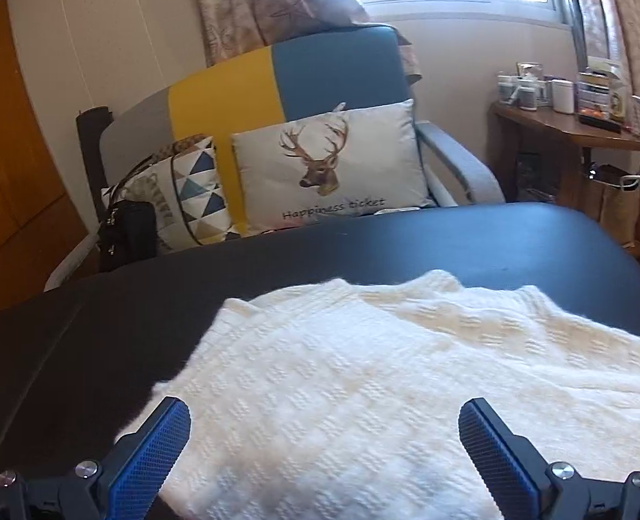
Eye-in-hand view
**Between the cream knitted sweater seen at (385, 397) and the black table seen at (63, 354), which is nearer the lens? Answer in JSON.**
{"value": "cream knitted sweater"}

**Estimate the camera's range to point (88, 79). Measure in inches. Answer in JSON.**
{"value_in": 42.0}

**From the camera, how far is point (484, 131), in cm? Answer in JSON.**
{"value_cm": 113.2}

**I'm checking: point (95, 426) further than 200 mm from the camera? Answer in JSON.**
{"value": true}

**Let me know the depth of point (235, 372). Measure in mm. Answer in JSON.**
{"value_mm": 286}

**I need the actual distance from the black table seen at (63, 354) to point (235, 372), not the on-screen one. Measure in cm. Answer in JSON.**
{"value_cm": 36.3}

